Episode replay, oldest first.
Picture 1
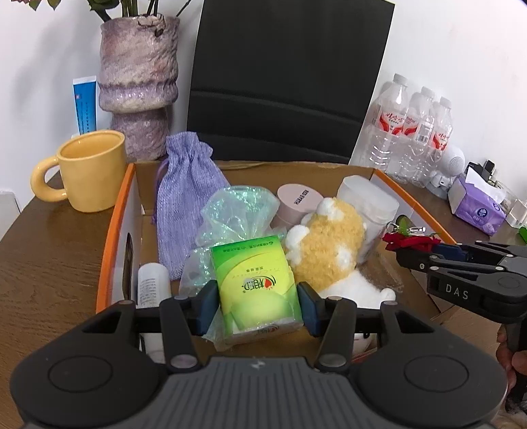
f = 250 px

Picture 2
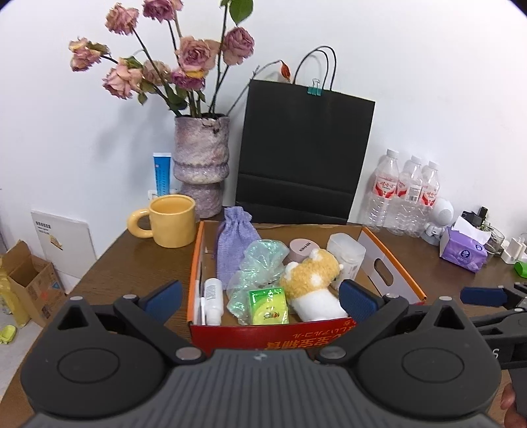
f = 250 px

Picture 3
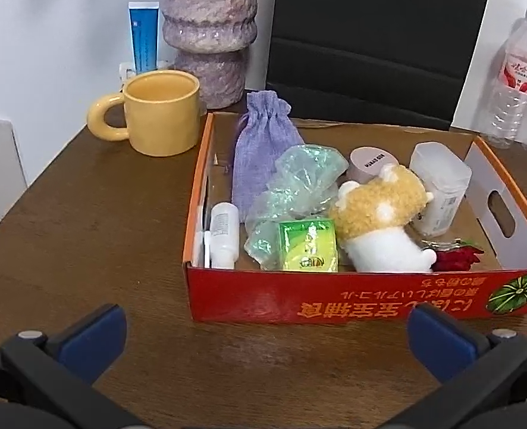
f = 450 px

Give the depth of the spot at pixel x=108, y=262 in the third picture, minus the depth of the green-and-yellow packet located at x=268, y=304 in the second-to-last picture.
9.5 cm
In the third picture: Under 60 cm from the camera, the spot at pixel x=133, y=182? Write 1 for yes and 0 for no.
1
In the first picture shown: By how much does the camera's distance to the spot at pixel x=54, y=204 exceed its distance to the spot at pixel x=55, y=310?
10.7 cm
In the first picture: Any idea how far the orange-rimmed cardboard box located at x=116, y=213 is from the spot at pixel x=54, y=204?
20.2 cm
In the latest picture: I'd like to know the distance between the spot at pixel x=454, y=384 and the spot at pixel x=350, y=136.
44.7 cm
